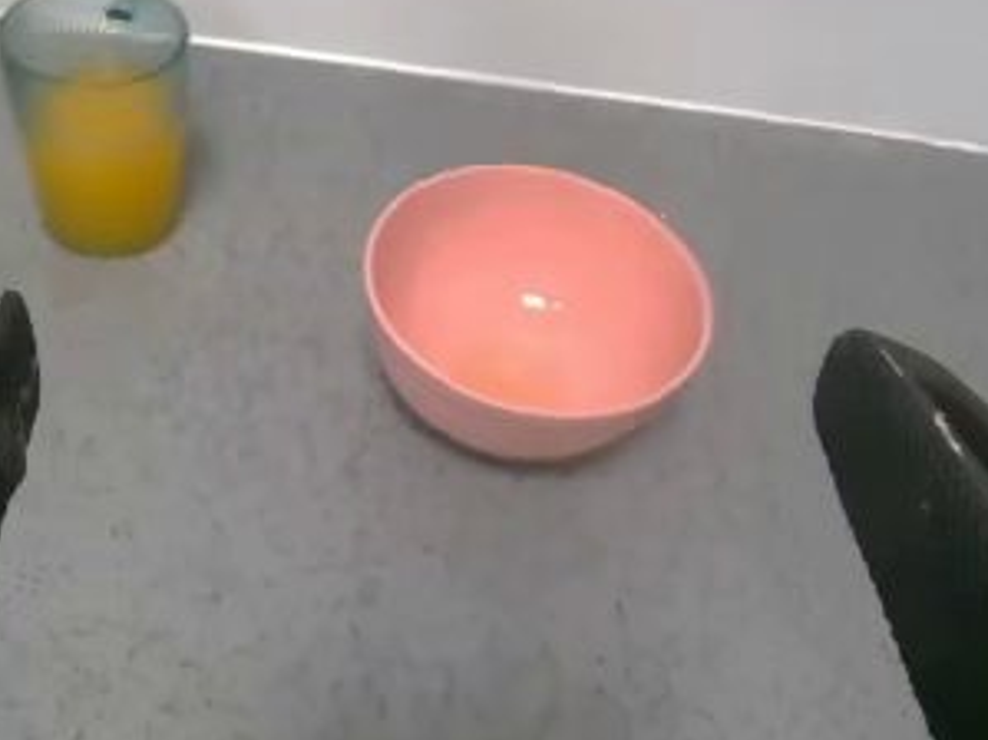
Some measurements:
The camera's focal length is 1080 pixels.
For a robot that picked up the bowl at column 536, row 292, which way would it carry it to reach the liquid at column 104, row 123, left or right in the frame?
a) right b) left
Answer: b)
I'm curious, is the liquid narrower than 9 cm?
a) No b) Yes
Answer: b)
Given the liquid, is the bowl at column 536, row 292 down or up from it in the picture?
a) down b) up
Answer: a)
